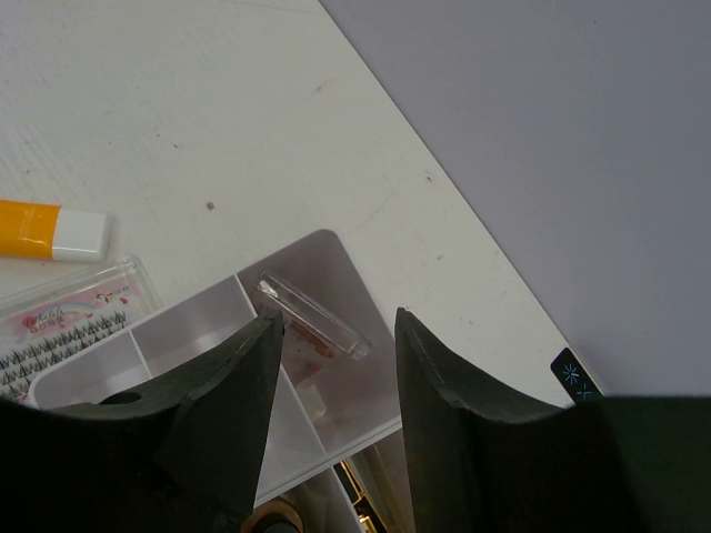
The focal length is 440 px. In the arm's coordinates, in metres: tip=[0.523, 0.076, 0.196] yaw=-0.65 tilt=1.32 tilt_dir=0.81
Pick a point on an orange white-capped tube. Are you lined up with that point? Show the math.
Orange white-capped tube: at (36, 230)
Spot straight below the gripper: (247, 389)
Gap right in the image ≈ -0.141 m
Gap up in the image ≈ 0.081 m
Image right, in the arm's axes = (cos(yaw), sin(yaw)) = (cos(-0.65), sin(-0.65)) = (0.796, -0.605)
Image up, in the arm's axes = (-sin(yaw), cos(yaw)) = (0.605, 0.796)
Move = gap right * image right + gap up * image up = -0.141 * (0.796, -0.605) + 0.081 * (0.605, 0.796) = (-0.063, 0.150) m
Goal = tip + move = (0.523, 0.076) + (-0.063, 0.150) = (0.460, 0.226) m
Distance to move = sqrt((-0.063)^2 + 0.150^2) = 0.163 m
Lined up (within 0.02 m)? 0.163 >= 0.02, so no
